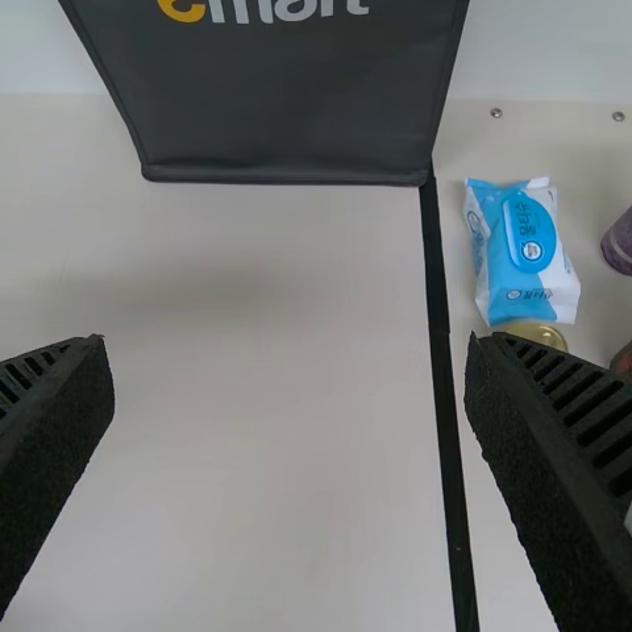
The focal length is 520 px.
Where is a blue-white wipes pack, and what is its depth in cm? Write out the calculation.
Position in the image: (526, 275)
Edge pixels: (472, 258), (561, 245)
Apparent size = sqrt((561 - 472)^2 + (258 - 245)^2) = 90 px
True size: about 7.7 cm
Depth = focal length * true size / apparent size = 520 * 7.7 / 90 = 44.5 cm
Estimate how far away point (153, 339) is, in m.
0.47
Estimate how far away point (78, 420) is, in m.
0.10
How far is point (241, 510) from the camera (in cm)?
40.7
